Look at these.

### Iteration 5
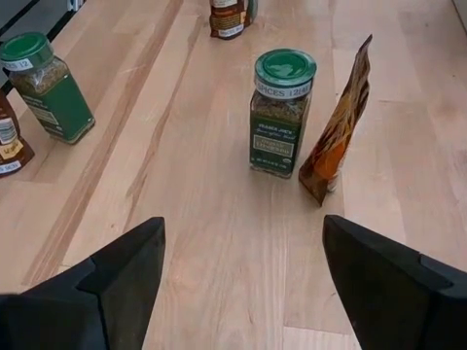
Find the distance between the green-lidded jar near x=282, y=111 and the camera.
It's roughly 9.3 inches from the lens.
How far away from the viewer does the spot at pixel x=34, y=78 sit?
Roughly 10.7 inches from the viewpoint.
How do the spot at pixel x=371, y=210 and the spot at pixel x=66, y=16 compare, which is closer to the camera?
I'd say the spot at pixel x=371, y=210.

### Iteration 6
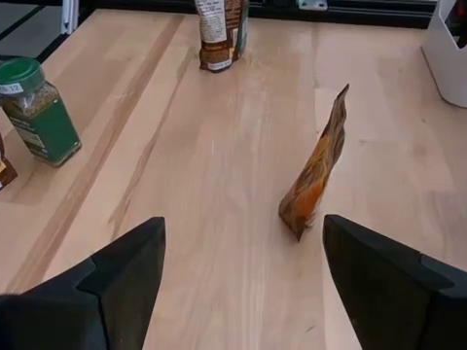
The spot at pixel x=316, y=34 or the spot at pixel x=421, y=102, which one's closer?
The closer one is the spot at pixel x=421, y=102.
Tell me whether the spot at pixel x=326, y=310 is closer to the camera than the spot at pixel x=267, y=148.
Yes
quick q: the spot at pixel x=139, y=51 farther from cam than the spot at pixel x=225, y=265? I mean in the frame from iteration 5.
Yes
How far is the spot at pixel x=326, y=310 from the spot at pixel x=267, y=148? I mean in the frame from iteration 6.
Best guess: 7.2 inches.
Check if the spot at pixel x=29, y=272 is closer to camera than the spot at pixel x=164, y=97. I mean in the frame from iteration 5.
Yes
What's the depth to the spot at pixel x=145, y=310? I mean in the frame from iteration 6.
Maybe 3.3 inches.
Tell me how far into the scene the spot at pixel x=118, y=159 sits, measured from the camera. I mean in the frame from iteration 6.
Somewhere near 13.6 inches.
